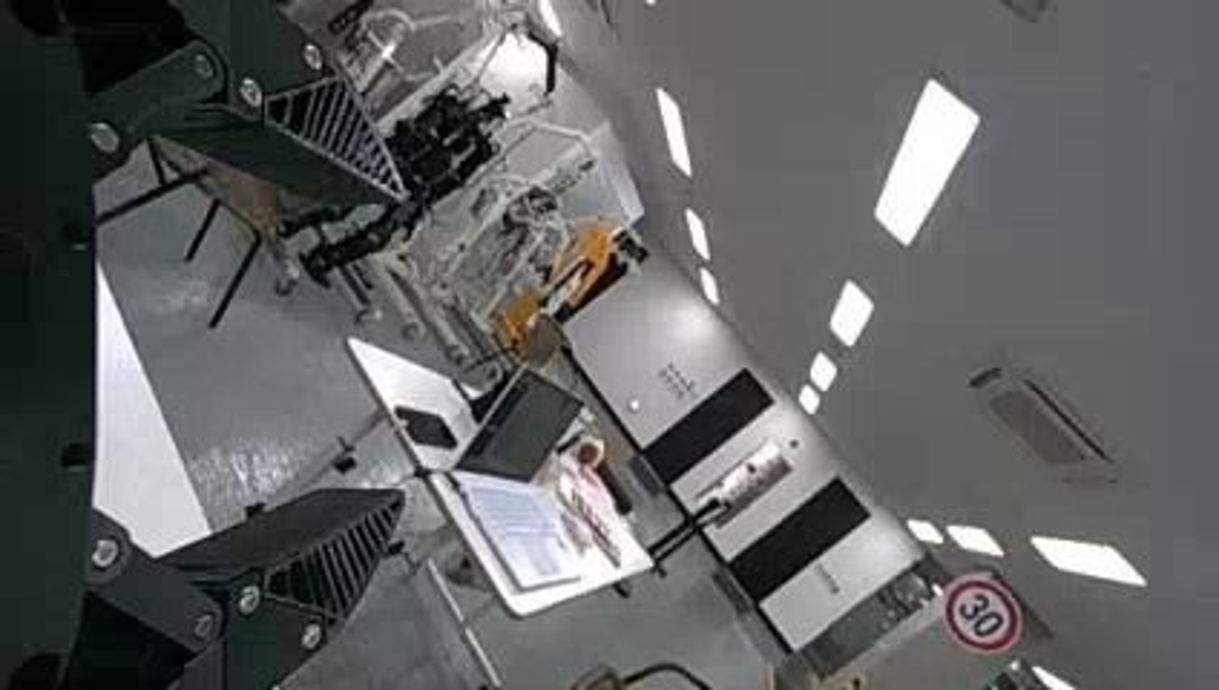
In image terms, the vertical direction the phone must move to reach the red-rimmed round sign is down.
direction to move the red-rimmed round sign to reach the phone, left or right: left
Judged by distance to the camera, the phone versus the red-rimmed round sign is closer.
